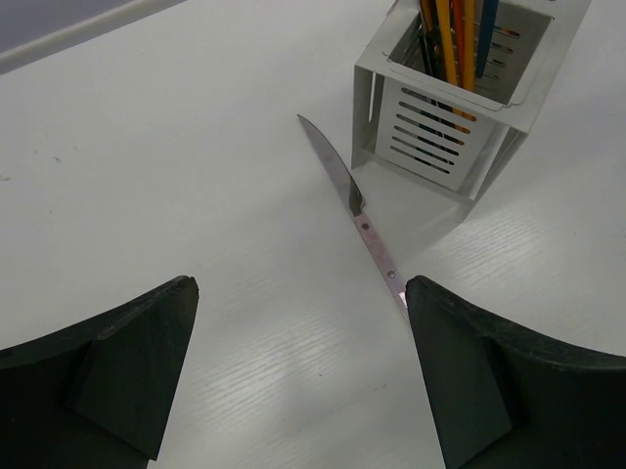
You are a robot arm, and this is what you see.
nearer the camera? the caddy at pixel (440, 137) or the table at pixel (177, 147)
the caddy

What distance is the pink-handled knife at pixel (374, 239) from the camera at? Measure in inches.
roughly 12.7 in

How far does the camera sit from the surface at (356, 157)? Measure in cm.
roughly 33.7 cm

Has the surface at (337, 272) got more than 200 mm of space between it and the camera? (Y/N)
Y

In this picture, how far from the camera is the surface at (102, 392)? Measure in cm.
roughly 8.5 cm

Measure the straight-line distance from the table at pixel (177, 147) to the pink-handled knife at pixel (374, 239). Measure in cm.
roughly 20.9 cm

